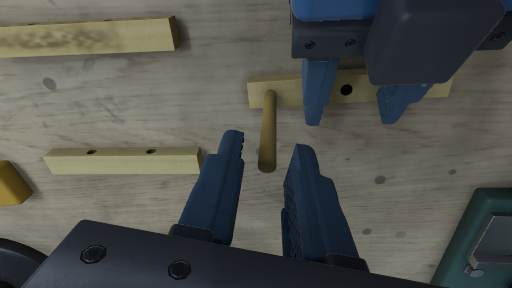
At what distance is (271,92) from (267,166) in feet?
0.297

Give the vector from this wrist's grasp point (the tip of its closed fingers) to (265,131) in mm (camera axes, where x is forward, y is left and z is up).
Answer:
(11, -1, 16)

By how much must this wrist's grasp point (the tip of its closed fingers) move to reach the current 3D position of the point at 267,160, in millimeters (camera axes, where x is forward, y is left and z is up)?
(-13, -1, 0)

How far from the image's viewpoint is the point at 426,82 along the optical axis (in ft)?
0.366

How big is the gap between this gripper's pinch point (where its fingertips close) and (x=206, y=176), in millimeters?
55

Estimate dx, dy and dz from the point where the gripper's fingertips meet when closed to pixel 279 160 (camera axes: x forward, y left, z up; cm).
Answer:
(12.5, -1.9, -0.8)

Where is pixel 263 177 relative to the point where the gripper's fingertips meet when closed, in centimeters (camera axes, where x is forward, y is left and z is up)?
(13.9, -0.3, -2.7)

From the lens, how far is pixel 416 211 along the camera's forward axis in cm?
30.4

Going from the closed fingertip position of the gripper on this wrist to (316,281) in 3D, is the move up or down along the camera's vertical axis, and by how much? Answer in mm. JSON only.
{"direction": "down", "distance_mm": 22}

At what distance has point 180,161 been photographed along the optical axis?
0.267 m

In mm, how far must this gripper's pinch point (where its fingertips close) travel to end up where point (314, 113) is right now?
62

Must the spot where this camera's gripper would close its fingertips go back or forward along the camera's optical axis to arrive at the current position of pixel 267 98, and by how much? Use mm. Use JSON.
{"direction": "forward", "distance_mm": 54}

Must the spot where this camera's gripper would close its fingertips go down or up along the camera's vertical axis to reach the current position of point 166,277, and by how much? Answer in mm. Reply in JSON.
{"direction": "down", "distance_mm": 18}

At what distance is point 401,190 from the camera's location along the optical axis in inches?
11.40

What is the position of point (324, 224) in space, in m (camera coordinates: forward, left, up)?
(0.093, -0.023, -0.027)

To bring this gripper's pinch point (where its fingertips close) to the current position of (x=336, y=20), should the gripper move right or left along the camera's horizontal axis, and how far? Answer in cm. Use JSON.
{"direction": "right", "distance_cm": 2.8}

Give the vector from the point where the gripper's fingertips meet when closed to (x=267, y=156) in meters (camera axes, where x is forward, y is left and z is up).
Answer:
(-0.011, -0.001, 0.002)

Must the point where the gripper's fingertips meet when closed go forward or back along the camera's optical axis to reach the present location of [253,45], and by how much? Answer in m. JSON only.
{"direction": "forward", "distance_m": 0.067}
